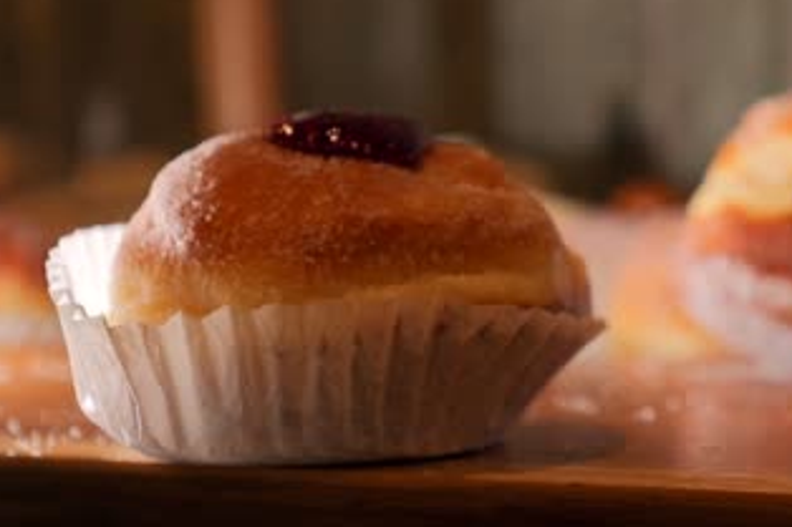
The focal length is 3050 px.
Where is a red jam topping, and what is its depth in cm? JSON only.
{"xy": [354, 137], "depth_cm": 52.2}
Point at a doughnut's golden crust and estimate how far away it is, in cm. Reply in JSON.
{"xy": [336, 235], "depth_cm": 49.8}
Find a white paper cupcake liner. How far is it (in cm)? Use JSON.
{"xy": [301, 374], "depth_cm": 49.2}
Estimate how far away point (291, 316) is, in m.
0.489
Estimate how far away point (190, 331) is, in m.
0.490
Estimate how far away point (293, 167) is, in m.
0.512
